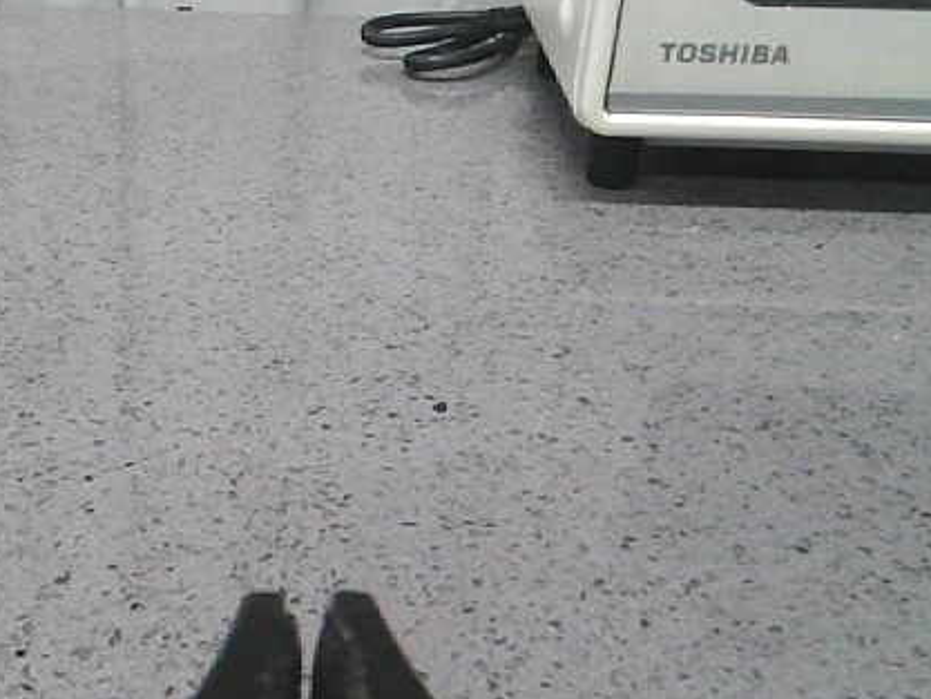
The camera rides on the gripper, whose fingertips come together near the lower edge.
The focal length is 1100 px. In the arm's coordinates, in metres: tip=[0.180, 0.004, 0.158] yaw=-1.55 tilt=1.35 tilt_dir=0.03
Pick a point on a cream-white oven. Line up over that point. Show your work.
Cream-white oven: at (762, 7)
Going straight down, the gripper lands: below the picture
Offset right in the picture ≈ 0.143 m
Offset up in the picture ≈ 0.272 m
Picture right, in the arm's axes = (cos(yaw), sin(yaw)) = (cos(-1.55), sin(-1.55)) = (0.021, -1.000)
Picture up, in the arm's axes = (-sin(yaw), cos(yaw)) = (1.000, 0.021)
Move = offset right × picture right + offset up × picture up = 0.143 × (0.021, -1.000) + 0.272 × (1.000, 0.021) = (0.275, -0.137) m
New position = tip + move = (0.180, 0.004) + (0.275, -0.137) = (0.455, -0.133) m
Distance to move = √(0.275² + (-0.137)²) = 0.307 m
Lined up to begin with (within 0.02 m)? 0.307 ≥ 0.02, so no
